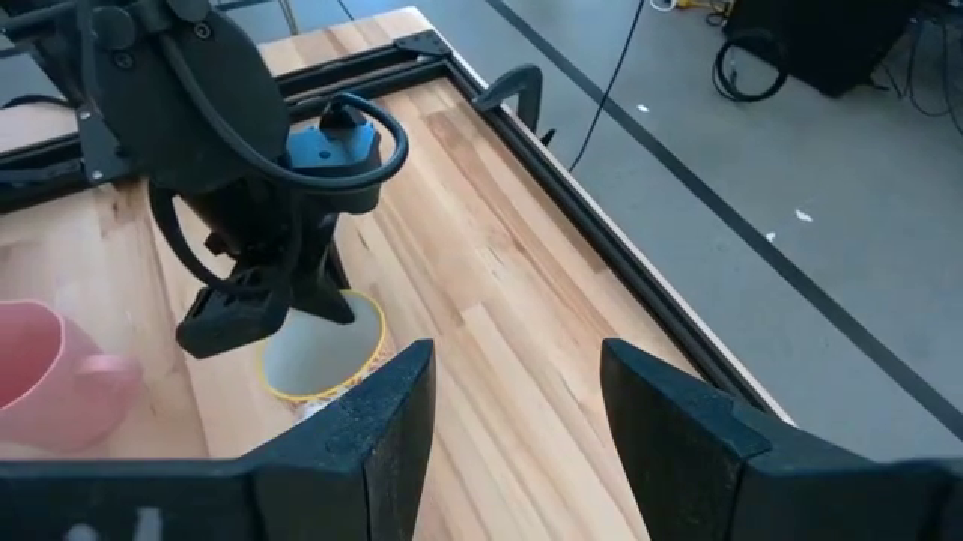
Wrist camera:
I need the distance between the fingertips and the pink mug.
a: 36.0cm
b: 108.9cm
c: 75.3cm
d: 52.0cm
Answer: a
